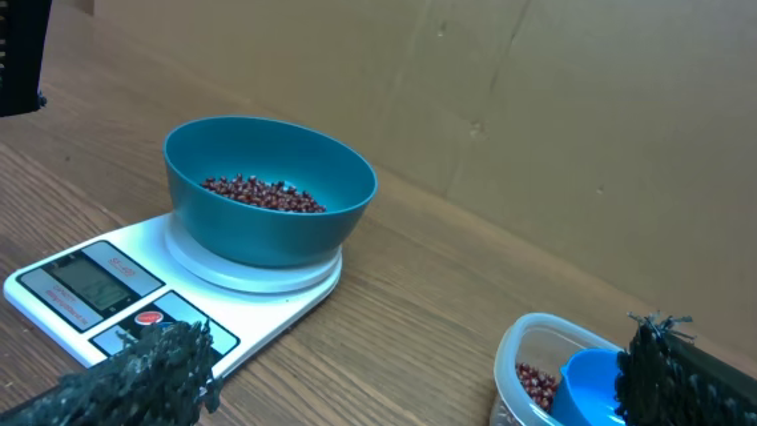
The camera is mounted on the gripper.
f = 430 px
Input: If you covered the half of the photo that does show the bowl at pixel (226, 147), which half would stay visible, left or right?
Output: right
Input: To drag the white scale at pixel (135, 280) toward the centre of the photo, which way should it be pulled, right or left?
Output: right
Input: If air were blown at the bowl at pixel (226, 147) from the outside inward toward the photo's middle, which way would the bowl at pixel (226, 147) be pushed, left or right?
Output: right
